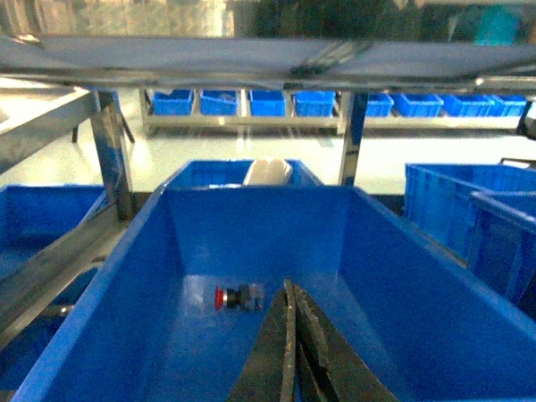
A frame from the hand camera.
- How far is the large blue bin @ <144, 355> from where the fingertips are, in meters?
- About 0.379 m.
